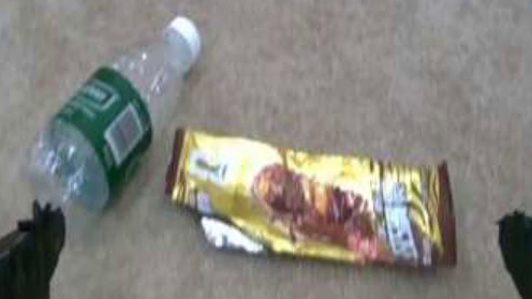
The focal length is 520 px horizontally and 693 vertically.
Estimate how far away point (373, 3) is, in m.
0.517
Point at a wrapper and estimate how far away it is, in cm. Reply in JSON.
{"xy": [311, 200], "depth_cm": 38.2}
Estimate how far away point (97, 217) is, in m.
0.396
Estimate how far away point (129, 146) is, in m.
0.376
